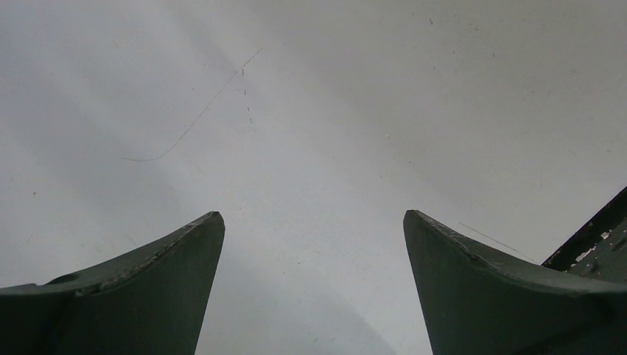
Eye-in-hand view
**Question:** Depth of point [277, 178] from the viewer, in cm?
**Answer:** Roughly 28.7cm

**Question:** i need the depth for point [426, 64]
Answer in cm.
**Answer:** Roughly 28.3cm

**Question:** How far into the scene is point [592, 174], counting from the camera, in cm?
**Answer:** Roughly 27.1cm

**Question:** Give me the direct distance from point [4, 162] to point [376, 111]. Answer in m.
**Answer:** Roughly 0.359m

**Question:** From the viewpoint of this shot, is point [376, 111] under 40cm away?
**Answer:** Yes

